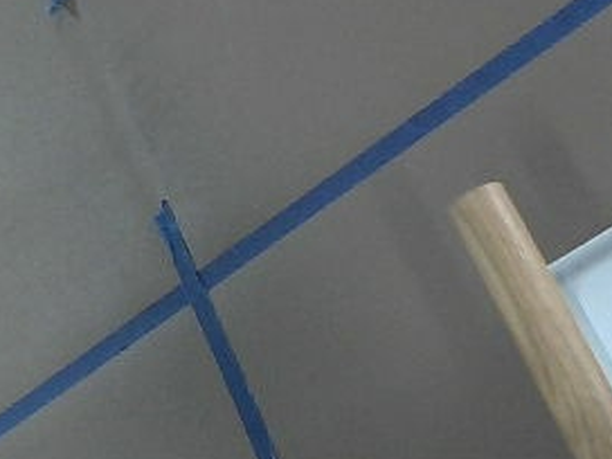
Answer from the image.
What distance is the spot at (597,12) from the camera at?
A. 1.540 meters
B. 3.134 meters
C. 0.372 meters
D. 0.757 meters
C. 0.372 meters
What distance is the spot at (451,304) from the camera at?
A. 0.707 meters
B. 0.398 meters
B. 0.398 meters
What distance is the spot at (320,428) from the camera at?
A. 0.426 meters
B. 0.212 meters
A. 0.426 meters
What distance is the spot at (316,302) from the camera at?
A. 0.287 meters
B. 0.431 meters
B. 0.431 meters
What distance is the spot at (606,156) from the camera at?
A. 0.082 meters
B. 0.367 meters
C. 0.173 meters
B. 0.367 meters
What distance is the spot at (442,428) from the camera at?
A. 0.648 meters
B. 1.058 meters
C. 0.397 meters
C. 0.397 meters
